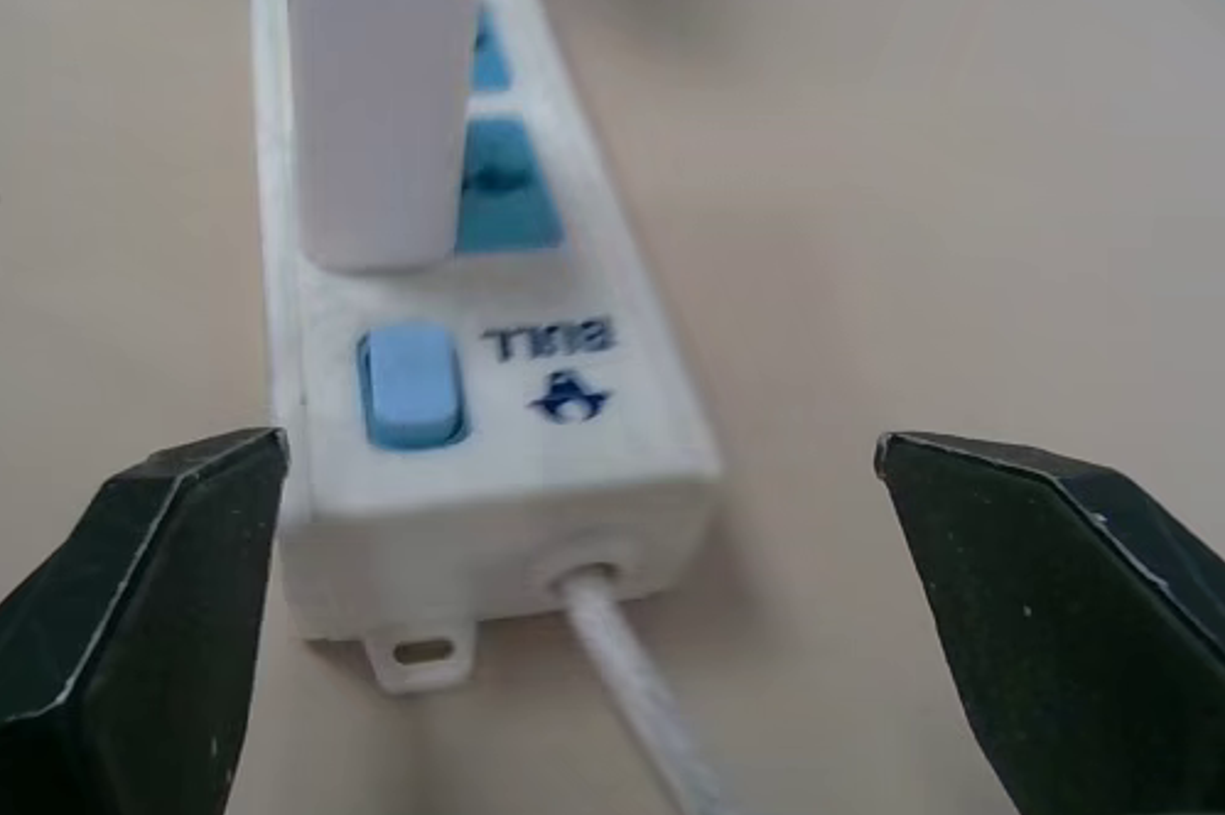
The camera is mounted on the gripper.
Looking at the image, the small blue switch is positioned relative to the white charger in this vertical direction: down.
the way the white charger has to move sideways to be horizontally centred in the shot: right.
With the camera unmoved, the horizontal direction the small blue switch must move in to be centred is right.
